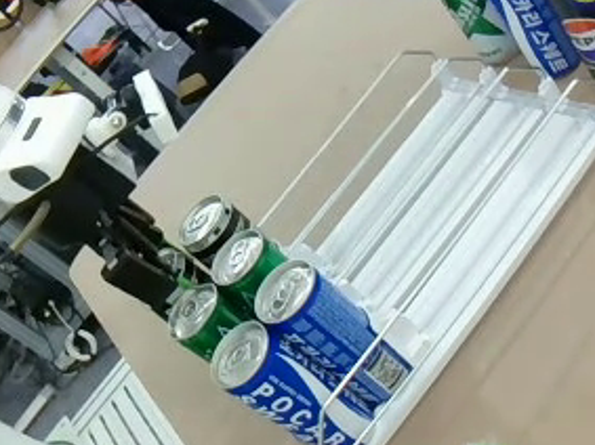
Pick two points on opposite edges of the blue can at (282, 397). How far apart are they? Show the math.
Real size ≈ 4.3 cm
Edge pixels: (266, 416), (307, 371)
Size in pixels = √((307 - 266)² + (416 - 371)²) = 61 px
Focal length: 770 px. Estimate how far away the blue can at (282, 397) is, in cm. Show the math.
Distance = focal length · real size / size in pixels = 770 · 4.3 / 61 = 54.3 cm
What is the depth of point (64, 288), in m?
2.87
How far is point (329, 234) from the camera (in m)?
0.76
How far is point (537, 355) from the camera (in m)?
0.54
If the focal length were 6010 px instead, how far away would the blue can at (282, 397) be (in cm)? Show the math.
Distance = focal length · real size / size in pixels = 6010 · 4.3 / 61 = 423.7 cm
